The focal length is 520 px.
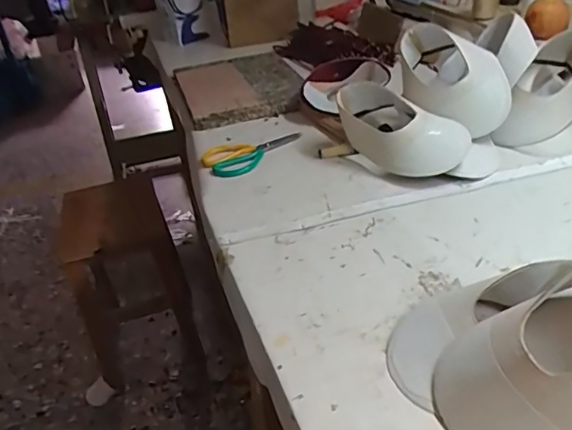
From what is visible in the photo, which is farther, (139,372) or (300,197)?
(139,372)

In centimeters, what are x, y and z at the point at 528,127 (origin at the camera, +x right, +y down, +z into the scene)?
(41.5, -15.0, 89.5)

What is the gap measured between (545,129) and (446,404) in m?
0.60

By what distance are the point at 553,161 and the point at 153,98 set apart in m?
2.29

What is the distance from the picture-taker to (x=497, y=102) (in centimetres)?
88.6

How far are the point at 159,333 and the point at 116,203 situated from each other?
452mm

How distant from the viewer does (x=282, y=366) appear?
54.4 centimetres

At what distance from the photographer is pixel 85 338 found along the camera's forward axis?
1597 millimetres

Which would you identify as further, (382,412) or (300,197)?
(300,197)

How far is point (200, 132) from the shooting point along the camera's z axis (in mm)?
1075

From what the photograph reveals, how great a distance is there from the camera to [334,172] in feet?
2.92

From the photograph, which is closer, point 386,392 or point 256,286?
point 386,392

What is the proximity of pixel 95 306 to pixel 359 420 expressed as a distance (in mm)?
1032

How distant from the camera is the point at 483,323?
518 mm

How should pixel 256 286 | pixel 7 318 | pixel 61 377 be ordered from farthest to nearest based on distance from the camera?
1. pixel 7 318
2. pixel 61 377
3. pixel 256 286

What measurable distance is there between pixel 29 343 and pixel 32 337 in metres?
0.04

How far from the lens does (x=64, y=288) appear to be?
1.85 metres

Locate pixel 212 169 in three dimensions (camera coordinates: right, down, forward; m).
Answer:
(-0.130, -0.080, 0.923)

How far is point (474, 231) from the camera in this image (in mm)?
716

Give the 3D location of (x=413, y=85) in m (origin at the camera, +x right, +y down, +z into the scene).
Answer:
(0.248, -0.253, 1.018)

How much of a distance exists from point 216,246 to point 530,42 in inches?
25.22

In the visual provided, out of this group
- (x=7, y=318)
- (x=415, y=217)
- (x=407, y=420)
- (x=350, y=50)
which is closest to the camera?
(x=407, y=420)

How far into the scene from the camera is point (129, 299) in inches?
61.82
